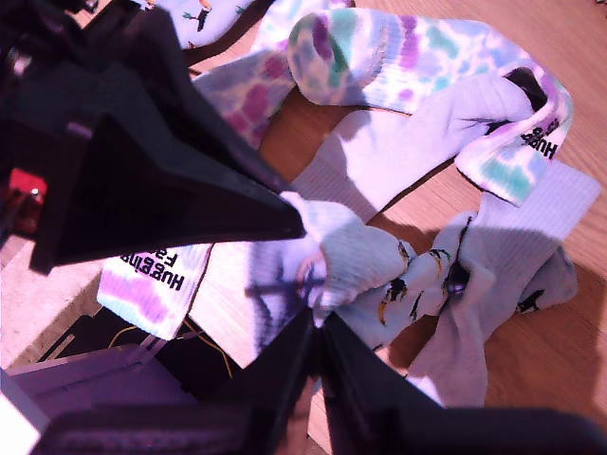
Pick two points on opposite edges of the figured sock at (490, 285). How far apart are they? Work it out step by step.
Physical size: about 19.0 cm
Endpoints: (435, 386), (559, 162)
Apparent size = sqrt((559 - 435)^2 + (386 - 162)^2) = 256 px
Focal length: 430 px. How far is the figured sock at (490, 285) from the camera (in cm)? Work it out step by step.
Depth = focal length * physical size / apparent size = 430 * 19.0 / 256 = 31.9 cm
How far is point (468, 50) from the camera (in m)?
0.331
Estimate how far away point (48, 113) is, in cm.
9.7
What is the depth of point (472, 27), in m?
0.333
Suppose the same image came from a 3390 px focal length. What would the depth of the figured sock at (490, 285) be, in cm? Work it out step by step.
Depth = focal length * physical size / apparent size = 3390 * 19.0 / 256 = 251.6 cm
